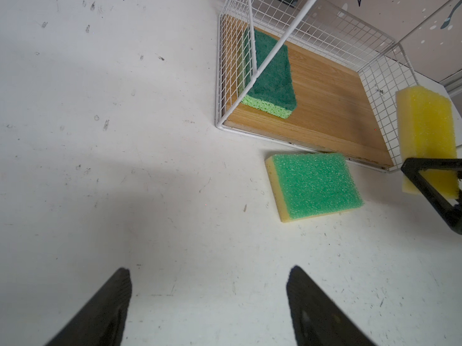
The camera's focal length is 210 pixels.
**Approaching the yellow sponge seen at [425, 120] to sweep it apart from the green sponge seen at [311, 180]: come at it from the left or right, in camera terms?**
left

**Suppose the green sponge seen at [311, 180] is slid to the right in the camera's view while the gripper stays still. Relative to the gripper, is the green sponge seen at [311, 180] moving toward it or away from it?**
away from it

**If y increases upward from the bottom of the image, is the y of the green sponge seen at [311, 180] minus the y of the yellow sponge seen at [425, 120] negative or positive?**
negative

